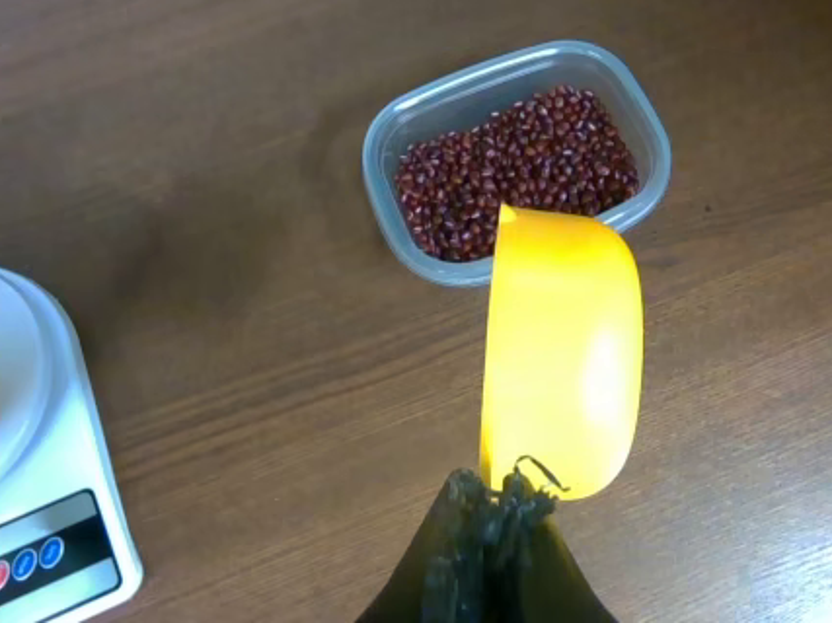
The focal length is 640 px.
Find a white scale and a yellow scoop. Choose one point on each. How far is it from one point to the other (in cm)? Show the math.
White scale: at (4, 546), depth ≈ 32.9 cm
Yellow scoop: at (564, 363), depth ≈ 10.1 cm
Difference across the image ≈ 29.9 cm
Depth difference = 32.9 − 10.1 = 22.8 cm
Distance = √(difference across the image² + depth difference²) = √(29.9² + 22.8²) = 37.6 cm
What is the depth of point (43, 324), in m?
0.35
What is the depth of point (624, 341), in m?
0.10
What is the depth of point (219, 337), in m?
0.39
